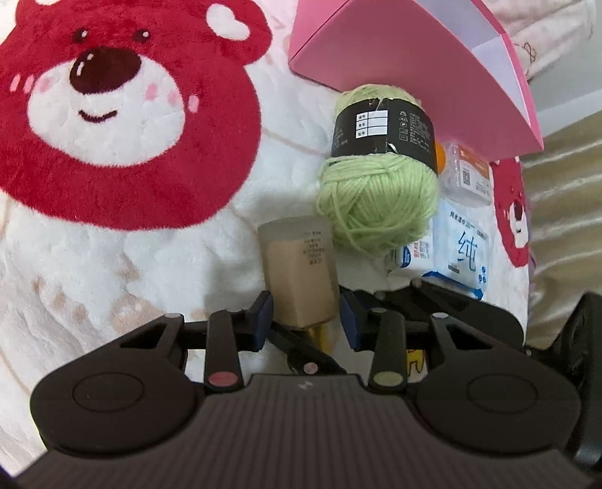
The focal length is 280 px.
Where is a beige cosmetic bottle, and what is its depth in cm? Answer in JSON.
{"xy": [297, 253], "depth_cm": 15.0}
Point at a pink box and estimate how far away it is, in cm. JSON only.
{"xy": [450, 53], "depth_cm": 14.0}
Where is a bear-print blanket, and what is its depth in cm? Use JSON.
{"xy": [160, 129], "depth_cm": 14.2}
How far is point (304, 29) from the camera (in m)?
0.166
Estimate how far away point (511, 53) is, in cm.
25.3
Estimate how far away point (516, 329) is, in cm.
12.6
